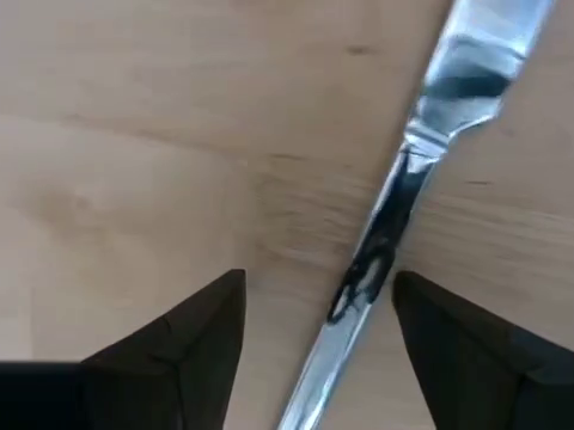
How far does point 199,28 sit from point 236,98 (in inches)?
0.73

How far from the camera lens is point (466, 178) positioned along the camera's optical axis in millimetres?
97

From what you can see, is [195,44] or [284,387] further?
[284,387]

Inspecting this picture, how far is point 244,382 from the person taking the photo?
0.386 ft

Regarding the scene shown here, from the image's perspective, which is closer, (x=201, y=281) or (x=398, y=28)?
(x=398, y=28)

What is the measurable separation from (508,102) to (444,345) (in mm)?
59

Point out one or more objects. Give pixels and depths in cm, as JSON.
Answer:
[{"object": "silver knife", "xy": [383, 244], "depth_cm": 10.3}]

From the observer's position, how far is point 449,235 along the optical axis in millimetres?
101

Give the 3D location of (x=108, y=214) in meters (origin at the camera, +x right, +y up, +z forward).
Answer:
(-0.050, 0.000, 0.107)

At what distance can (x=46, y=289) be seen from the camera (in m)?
0.115

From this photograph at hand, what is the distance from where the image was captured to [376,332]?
11.0cm

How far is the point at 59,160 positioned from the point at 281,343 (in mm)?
81

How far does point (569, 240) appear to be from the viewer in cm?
9.9

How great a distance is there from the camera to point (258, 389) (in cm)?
11.8

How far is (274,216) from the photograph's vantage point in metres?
0.104

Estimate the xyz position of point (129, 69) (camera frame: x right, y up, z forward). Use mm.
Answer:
(-40, 37, 97)
